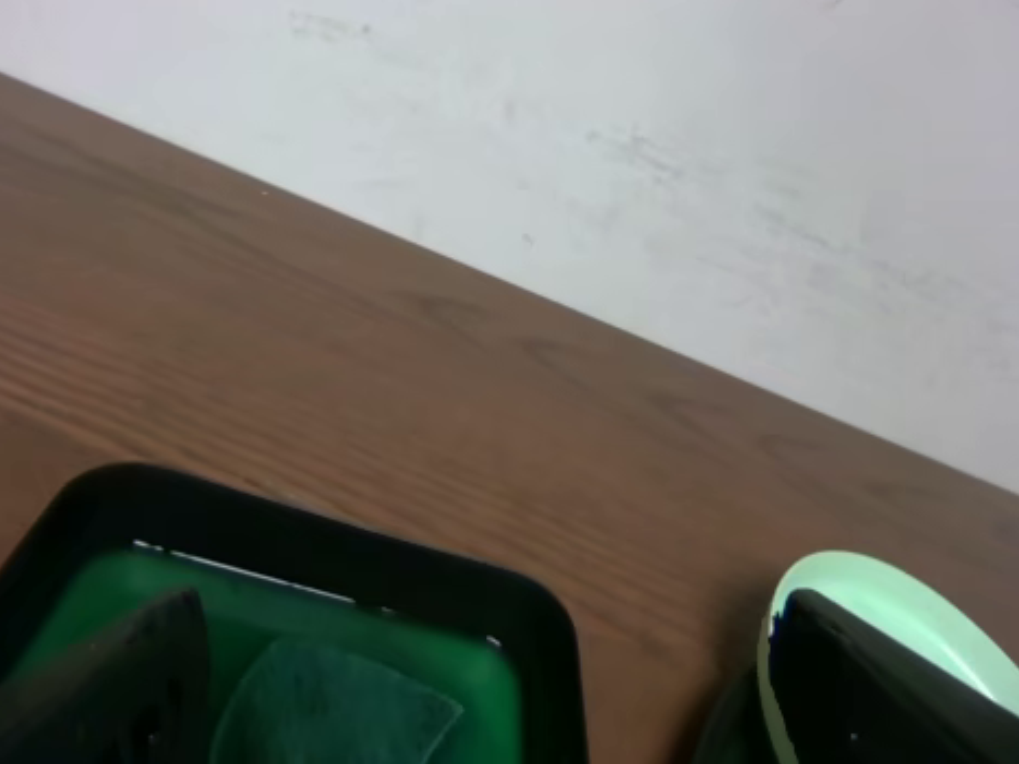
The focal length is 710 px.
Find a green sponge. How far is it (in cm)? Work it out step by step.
Pixel: (324, 710)
Edge pixels: (230, 702), (454, 702)
Apparent size = 454 - 230 = 224 px
Actual size ≈ 7.2 cm
Depth = focal length * actual size / apparent size = 710 * 7.2 / 224 = 22.8 cm
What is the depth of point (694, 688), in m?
0.323
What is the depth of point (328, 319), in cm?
44.7
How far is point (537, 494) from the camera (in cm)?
39.0
